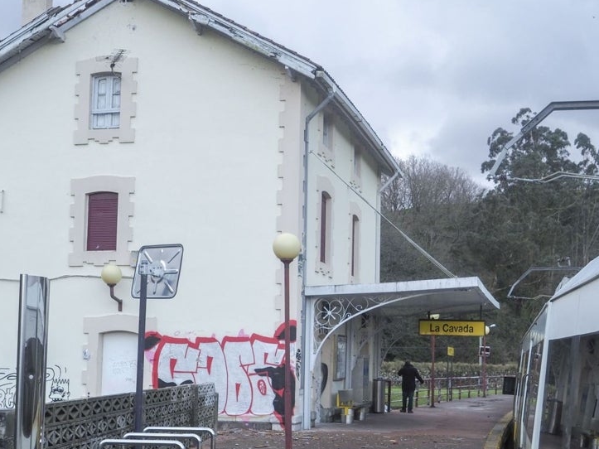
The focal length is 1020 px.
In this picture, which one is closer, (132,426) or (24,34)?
(132,426)

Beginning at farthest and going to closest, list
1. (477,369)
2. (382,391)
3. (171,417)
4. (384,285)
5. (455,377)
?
(477,369)
(455,377)
(382,391)
(384,285)
(171,417)

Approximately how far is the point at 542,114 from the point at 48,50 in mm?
13757

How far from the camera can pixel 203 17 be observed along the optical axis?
69.4ft

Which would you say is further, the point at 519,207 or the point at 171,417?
the point at 519,207

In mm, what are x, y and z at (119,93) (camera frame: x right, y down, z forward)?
(-3881, -2831, 22133)

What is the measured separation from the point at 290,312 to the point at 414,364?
35003 millimetres

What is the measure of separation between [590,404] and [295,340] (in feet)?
48.8

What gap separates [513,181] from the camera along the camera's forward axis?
163 ft

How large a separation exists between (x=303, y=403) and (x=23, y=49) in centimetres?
981

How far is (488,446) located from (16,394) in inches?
487

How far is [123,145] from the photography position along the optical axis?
21875mm

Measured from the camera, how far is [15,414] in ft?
23.9

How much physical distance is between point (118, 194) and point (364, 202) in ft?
28.1

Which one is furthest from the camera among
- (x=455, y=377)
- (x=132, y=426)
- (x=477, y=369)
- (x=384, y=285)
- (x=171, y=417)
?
(x=477, y=369)

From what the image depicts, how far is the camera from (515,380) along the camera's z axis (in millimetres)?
23878

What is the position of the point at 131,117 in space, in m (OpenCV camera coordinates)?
(-3.59, -2.29, 21.90)

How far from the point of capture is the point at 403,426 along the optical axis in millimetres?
22775

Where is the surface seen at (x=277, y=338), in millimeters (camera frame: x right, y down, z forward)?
(-435, 2301, 20528)

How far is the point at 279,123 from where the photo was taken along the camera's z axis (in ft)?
68.8

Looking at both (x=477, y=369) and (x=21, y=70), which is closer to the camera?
(x=21, y=70)

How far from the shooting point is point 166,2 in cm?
2136

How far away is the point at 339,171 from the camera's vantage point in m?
24.6
